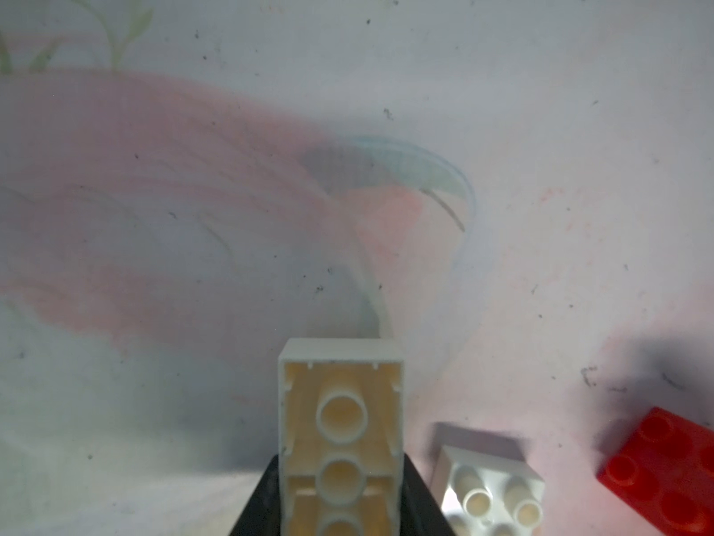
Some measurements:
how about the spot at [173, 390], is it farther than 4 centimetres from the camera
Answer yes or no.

Yes

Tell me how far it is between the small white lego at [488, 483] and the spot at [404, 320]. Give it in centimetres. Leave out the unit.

5.5

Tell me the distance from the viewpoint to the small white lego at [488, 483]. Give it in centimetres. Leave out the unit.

9.4

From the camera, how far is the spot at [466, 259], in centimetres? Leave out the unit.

9.9

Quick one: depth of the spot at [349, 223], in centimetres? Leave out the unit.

9.5

